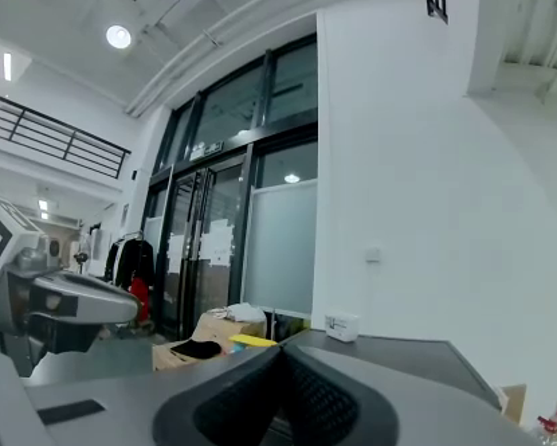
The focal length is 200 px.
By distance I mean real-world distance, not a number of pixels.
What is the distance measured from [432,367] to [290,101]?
2.921 meters

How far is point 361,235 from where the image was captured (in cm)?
121.1

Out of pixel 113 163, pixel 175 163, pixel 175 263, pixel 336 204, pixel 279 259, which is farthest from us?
pixel 113 163

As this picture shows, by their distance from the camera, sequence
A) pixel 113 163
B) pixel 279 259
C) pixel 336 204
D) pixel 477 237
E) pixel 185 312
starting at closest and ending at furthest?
pixel 477 237
pixel 336 204
pixel 279 259
pixel 185 312
pixel 113 163

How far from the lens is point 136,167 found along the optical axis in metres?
4.043

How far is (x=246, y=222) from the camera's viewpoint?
2186 mm

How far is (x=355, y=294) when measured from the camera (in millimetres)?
1141

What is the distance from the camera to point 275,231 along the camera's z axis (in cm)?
199.1

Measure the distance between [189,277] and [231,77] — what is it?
142.63 inches

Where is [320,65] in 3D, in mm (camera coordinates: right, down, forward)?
(399, -1616, 1795)

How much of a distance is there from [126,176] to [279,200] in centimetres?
439.9

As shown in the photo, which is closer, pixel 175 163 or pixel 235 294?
pixel 235 294

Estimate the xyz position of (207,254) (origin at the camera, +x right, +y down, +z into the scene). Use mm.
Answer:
(-891, 382, 2437)

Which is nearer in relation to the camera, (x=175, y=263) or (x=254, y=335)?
(x=254, y=335)

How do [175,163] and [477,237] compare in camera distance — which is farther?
[175,163]

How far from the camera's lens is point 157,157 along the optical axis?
13.769ft

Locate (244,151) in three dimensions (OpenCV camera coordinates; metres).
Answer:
(-0.422, -0.907, 2.502)

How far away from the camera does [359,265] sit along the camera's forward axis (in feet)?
3.849

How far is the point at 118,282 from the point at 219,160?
2276 millimetres

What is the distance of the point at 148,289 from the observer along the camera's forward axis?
270.6 centimetres

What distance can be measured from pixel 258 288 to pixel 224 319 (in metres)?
0.538

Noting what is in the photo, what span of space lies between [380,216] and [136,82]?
5.989 metres

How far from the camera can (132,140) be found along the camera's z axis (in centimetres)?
472.0
